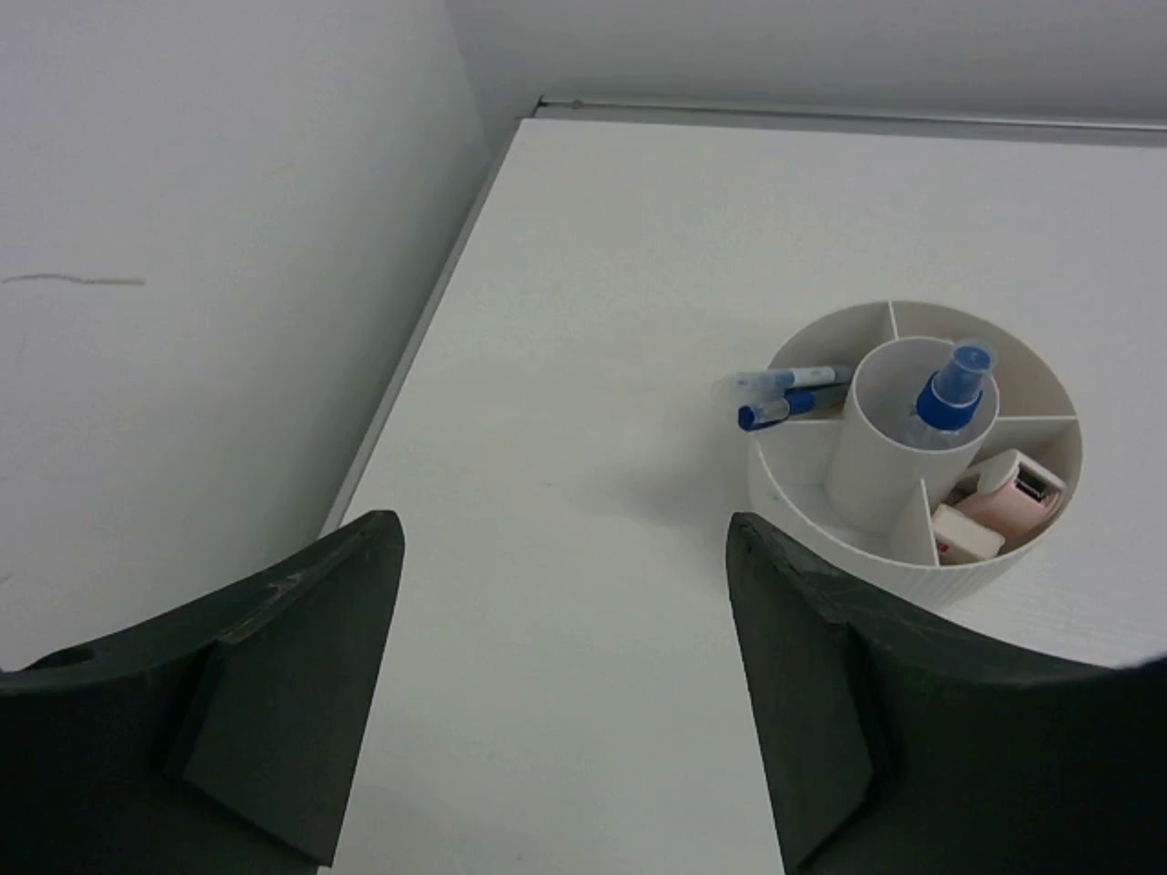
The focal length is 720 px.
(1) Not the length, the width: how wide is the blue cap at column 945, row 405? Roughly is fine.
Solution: 2 cm
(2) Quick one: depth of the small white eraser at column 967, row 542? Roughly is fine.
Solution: 31 cm
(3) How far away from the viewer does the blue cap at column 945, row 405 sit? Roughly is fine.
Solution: 29 cm
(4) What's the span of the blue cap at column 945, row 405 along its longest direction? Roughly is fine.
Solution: 4 cm
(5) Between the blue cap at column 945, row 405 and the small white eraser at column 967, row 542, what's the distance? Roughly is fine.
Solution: 6 cm
